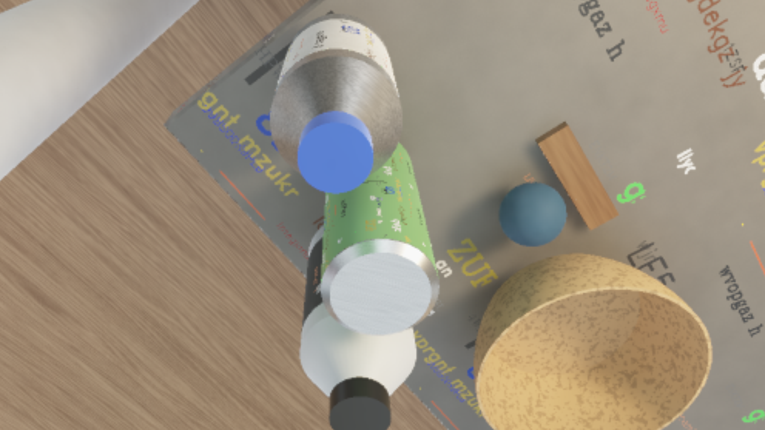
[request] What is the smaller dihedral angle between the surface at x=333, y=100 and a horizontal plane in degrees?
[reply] 57
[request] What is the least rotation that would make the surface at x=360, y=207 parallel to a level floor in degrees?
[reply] 90
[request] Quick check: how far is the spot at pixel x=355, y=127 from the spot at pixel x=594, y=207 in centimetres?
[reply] 22
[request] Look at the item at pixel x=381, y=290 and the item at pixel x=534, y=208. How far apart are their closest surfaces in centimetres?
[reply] 6
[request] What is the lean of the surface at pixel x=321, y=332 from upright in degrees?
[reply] 31
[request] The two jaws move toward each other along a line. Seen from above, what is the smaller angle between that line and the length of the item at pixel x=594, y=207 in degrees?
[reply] 54
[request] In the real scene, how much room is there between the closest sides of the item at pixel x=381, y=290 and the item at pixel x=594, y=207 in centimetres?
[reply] 8
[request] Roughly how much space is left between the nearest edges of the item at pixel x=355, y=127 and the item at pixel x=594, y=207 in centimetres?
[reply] 10
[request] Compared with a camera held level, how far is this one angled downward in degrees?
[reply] 61
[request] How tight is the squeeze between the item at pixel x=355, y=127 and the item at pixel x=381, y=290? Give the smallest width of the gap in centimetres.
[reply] 1
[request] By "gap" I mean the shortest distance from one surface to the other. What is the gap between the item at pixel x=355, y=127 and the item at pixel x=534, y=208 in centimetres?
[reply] 10
